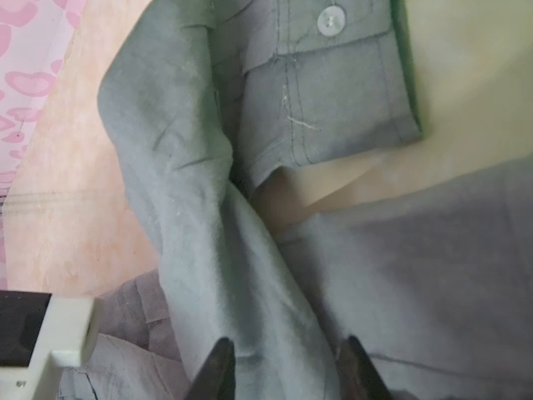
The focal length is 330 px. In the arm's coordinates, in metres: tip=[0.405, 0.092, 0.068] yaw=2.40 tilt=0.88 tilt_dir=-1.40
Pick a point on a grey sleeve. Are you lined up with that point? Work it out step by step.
Grey sleeve: at (203, 176)
Where the gripper would land if lowered straight down: (367, 307)
Error right in the picture ≈ -0.056 m
Error up in the picture ≈ 0.048 m
Picture right, in the arm's axes = (cos(yaw), sin(yaw)) = (cos(2.40), sin(2.40)) = (-0.737, 0.675)
Picture up, in the arm's axes = (-sin(yaw), cos(yaw)) = (-0.675, -0.737)
Move = error right * picture right + error up * picture up = -0.056 * (-0.737, 0.675) + 0.048 * (-0.675, -0.737) = (0.009, -0.073) m
Goal = tip + move = (0.405, 0.092) + (0.009, -0.073) = (0.414, 0.019) m
Distance to move = sqrt(0.009^2 + (-0.073)^2) = 0.074 m
Lined up (within 0.02 m)? 0.074 >= 0.02, so no
